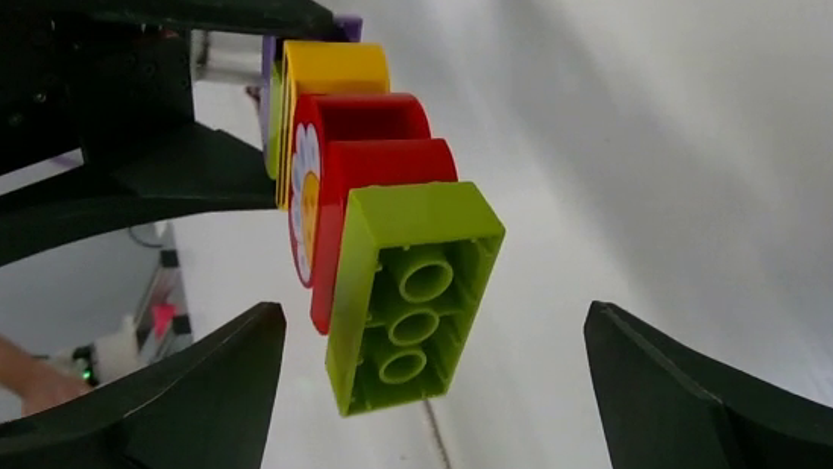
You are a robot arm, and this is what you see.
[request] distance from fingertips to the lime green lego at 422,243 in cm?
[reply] 3.0 cm
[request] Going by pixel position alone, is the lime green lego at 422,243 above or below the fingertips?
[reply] above
